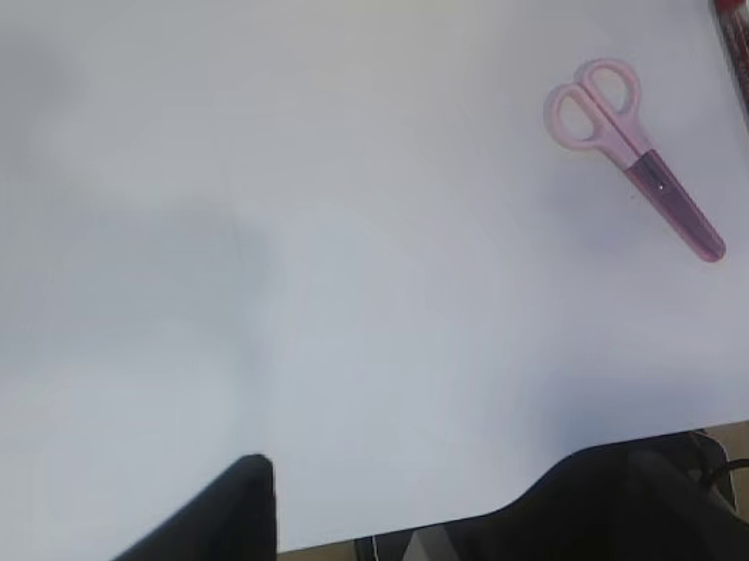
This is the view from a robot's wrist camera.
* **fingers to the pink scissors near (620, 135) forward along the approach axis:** 28 centimetres
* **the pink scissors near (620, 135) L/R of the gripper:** right
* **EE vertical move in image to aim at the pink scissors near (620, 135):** up
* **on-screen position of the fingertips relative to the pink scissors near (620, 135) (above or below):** below
